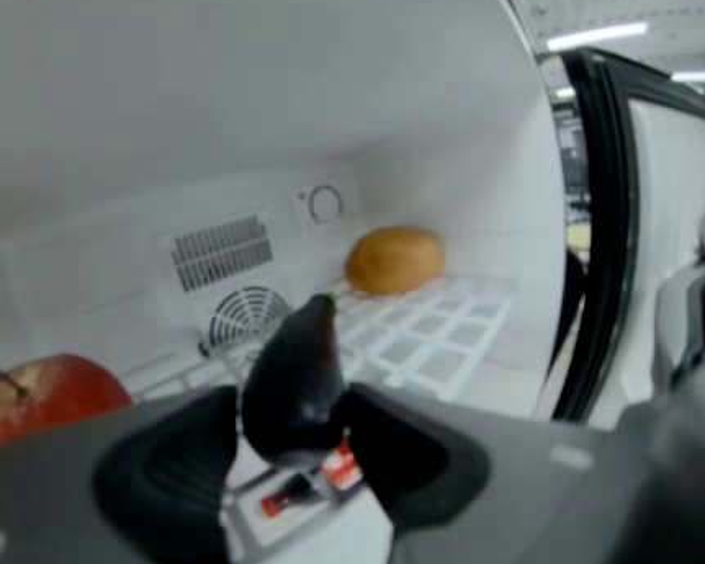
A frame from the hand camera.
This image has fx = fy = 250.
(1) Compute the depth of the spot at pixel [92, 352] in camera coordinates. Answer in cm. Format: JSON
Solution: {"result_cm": 11.9}
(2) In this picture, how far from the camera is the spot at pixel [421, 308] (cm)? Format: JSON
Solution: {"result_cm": 20.8}
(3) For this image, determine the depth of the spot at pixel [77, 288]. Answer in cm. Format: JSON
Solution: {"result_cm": 10.9}
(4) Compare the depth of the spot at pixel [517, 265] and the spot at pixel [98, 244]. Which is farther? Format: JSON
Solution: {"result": "spot at pixel [517, 265]"}
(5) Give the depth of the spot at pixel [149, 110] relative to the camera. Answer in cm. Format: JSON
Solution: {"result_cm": 5.4}
